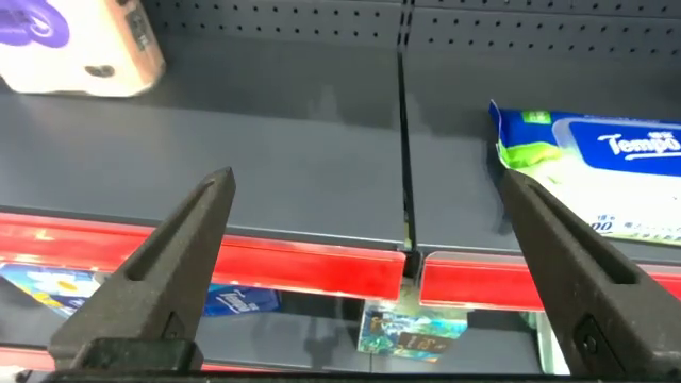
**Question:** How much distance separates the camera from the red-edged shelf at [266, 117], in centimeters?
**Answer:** 34.7

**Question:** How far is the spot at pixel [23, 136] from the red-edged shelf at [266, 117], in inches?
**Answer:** 8.9

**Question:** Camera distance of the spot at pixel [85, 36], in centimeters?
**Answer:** 30.9

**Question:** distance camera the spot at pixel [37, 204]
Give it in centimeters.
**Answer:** 27.3

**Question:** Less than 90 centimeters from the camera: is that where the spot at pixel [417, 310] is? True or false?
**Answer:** true

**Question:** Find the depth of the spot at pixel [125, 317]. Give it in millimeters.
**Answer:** 67

